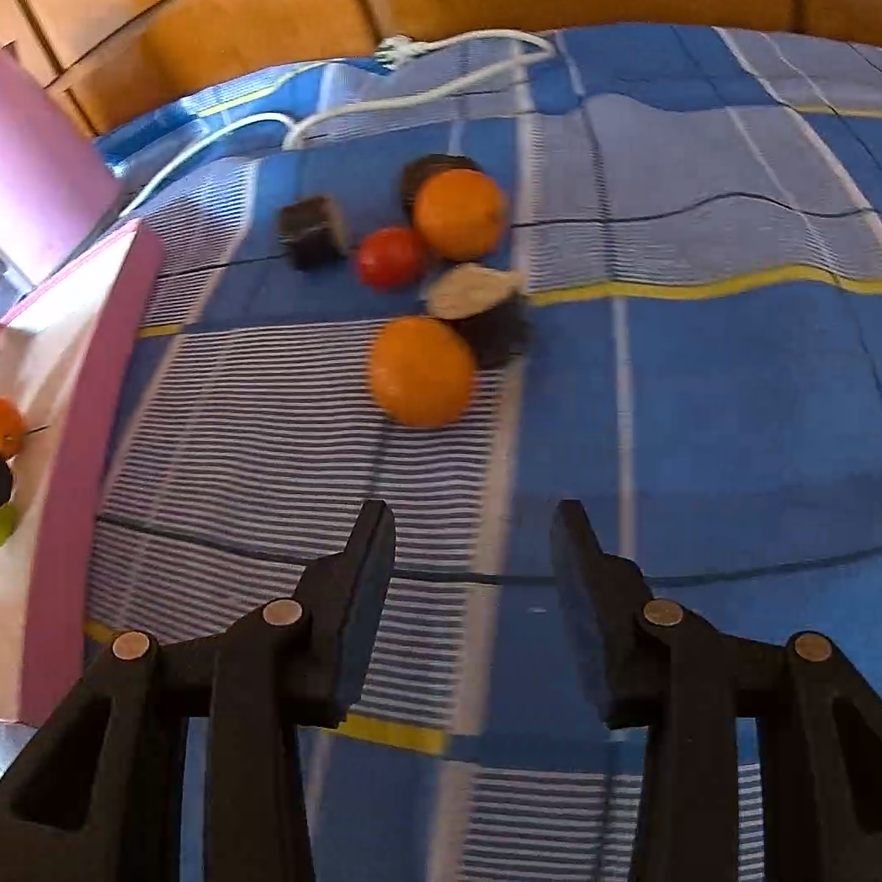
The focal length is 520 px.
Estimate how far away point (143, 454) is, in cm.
19.0
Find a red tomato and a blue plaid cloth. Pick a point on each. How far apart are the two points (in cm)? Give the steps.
Red tomato: pixel (390, 256), depth ≈ 20.2 cm
Blue plaid cloth: pixel (778, 378), depth ≈ 14.6 cm
Offset across the image ≈ 13.9 cm
Depth offset = 20.2 − 14.6 = 5.6 cm
Total distance = √(offset across the image² + depth offset²) = √(13.9² + 5.6²) = 15.0 cm
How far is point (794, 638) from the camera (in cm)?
6.5
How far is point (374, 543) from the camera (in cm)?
10.0
